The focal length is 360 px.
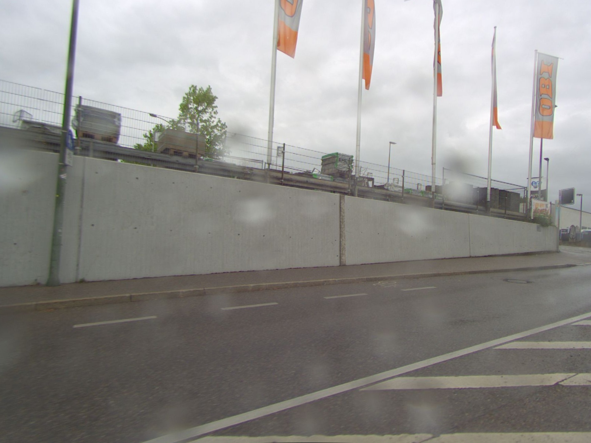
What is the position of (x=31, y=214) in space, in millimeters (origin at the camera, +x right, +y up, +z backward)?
(-5084, 133, -7214)

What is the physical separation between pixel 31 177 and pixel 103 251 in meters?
1.86

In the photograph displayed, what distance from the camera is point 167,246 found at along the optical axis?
8.49m

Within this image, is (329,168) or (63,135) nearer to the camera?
(63,135)

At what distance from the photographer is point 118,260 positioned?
795 centimetres

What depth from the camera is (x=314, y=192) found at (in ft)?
35.7

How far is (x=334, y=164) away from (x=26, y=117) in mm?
8280

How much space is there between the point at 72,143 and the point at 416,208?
423 inches

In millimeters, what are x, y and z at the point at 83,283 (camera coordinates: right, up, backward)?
(-4282, -1208, -7530)

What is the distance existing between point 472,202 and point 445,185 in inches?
82.0

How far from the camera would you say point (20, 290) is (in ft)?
23.1

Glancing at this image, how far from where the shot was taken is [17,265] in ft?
23.1

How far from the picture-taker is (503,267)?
1147 centimetres

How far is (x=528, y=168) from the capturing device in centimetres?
1859

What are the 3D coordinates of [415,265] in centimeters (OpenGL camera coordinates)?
(355, -126, -1057)

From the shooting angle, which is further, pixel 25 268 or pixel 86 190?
pixel 86 190

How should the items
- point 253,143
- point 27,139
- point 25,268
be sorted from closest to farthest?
point 25,268 < point 27,139 < point 253,143

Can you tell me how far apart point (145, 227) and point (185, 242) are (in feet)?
3.14

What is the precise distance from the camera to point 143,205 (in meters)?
8.29

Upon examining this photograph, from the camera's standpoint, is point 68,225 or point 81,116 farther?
point 81,116

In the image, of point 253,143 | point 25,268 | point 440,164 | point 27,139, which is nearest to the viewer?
point 25,268

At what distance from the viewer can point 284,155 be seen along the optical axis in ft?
34.6

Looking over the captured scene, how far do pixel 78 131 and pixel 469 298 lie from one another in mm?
9014
